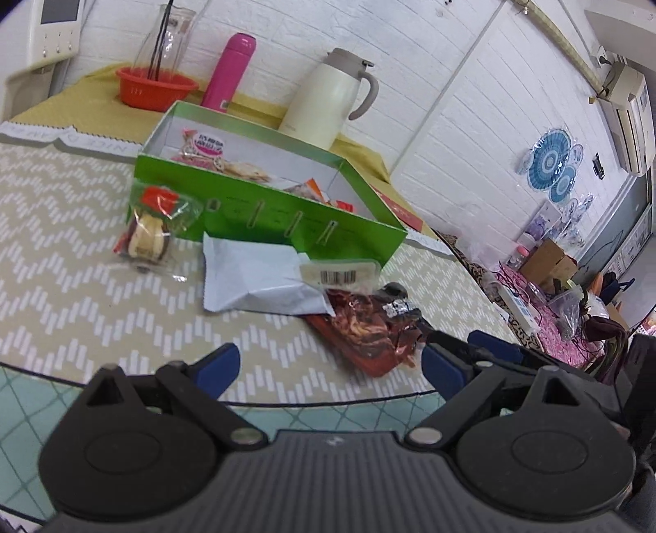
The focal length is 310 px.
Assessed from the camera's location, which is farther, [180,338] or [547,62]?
[547,62]

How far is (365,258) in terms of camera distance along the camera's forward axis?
1.082 feet

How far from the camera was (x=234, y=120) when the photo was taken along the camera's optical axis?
1.187 ft

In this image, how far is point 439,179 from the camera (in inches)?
37.15

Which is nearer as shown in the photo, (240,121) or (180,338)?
(180,338)

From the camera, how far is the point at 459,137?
0.85m

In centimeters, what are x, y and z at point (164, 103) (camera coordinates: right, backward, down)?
(-31.7, -42.8, -30.9)

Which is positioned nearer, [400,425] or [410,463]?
[410,463]

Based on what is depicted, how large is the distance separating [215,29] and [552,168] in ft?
4.50

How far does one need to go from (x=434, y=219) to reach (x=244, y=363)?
3.270 feet

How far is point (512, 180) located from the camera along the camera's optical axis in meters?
1.04

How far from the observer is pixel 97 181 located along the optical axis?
227 millimetres

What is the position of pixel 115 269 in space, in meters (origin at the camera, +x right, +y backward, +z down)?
(-0.160, -0.177, -0.002)

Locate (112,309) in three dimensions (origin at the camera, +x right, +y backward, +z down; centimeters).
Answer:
(-14.5, -15.6, 2.4)

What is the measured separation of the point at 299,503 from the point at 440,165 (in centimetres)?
100.3

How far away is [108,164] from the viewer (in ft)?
0.84

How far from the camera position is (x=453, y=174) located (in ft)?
3.10

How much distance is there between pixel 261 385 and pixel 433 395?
0.16m

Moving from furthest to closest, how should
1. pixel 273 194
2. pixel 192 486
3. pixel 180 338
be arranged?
pixel 273 194 → pixel 180 338 → pixel 192 486

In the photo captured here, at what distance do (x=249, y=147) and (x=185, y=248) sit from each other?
0.742ft

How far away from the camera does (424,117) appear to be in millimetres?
778

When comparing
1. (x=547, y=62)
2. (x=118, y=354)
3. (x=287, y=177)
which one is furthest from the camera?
(x=547, y=62)

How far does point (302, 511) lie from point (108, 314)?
180mm
